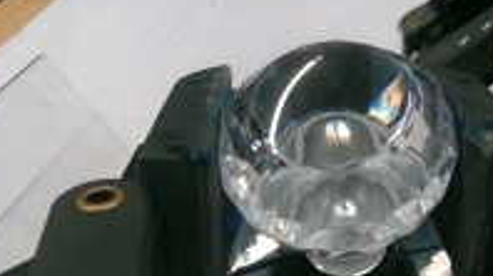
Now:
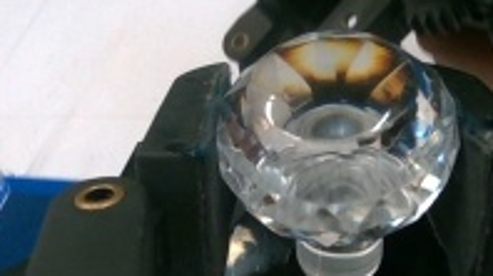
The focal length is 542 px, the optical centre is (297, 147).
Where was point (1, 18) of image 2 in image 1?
[135, 37]
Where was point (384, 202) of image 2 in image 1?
moved
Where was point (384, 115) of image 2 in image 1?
moved
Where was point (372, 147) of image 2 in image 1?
moved
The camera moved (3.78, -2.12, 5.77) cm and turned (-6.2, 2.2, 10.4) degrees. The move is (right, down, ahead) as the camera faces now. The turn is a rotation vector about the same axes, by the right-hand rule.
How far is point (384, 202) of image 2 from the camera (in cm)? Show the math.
Same point in image 1: it moved, so can't triangulate
Estimated depth ≈ 7.5 cm
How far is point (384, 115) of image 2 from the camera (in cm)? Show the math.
Same point in image 1: it moved, so can't triangulate
Estimated depth ≈ 7.7 cm
